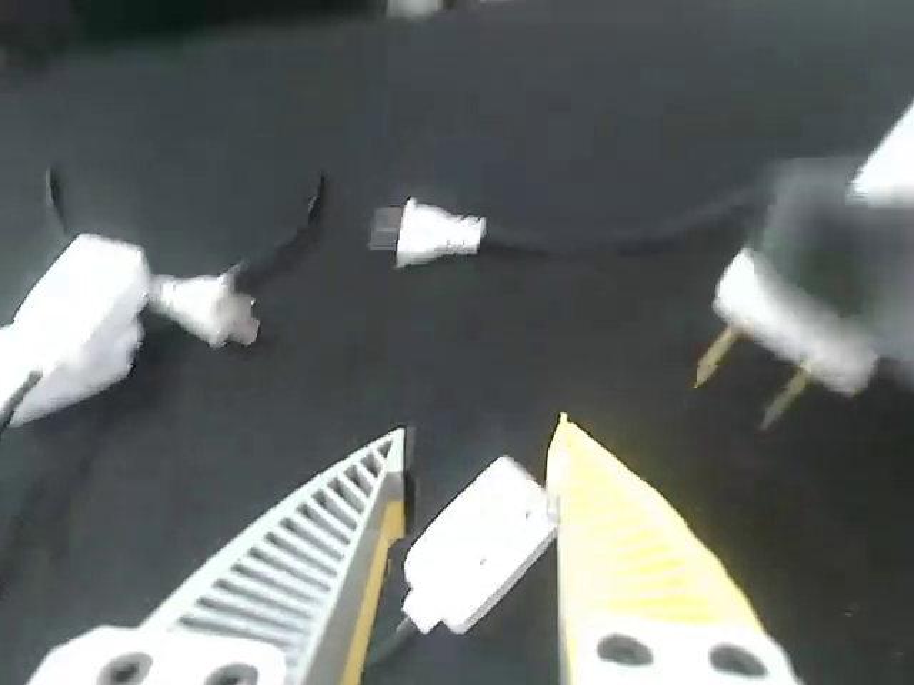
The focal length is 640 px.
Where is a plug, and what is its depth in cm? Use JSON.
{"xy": [204, 306], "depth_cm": 29.1}
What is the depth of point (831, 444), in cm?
26.3
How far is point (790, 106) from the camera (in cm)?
40.0
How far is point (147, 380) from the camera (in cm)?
28.8
